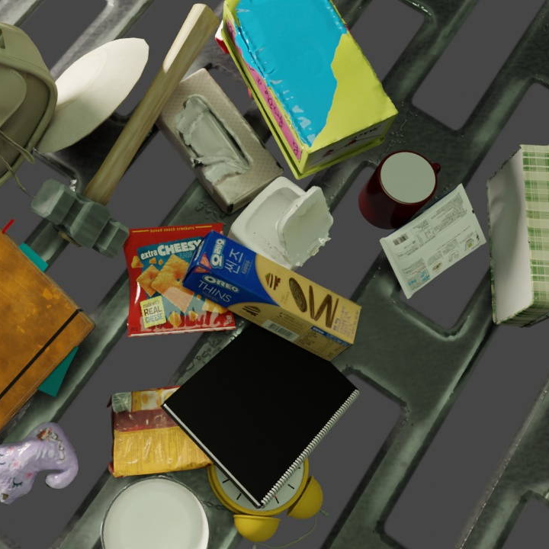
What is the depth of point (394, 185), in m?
0.84
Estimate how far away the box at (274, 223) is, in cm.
83.5
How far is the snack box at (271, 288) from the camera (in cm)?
82.0
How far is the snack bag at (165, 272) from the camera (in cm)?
85.5
